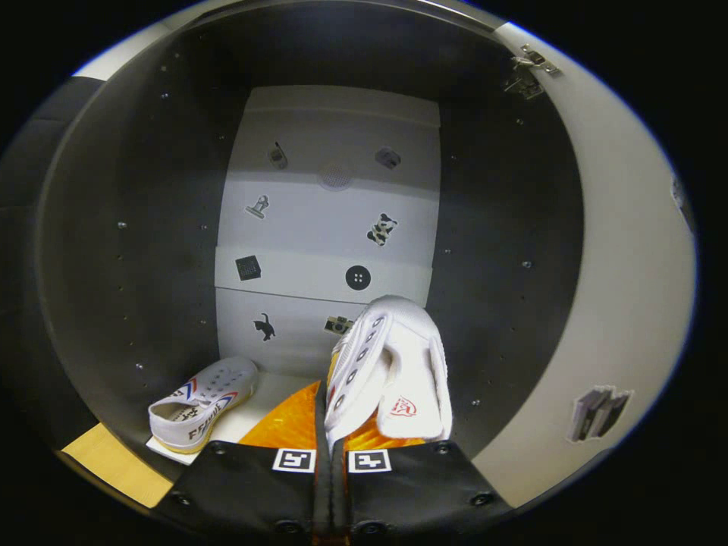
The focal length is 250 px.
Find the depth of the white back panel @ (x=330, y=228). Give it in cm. 35.6 cm.
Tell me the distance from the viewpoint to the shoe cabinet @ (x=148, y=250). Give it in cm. 17.3 cm.
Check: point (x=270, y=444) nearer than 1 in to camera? Nope.
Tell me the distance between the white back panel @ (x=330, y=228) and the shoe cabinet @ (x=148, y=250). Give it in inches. 9.7 in.
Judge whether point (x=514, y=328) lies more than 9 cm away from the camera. Yep.
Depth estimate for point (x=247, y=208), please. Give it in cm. 33.6 cm.
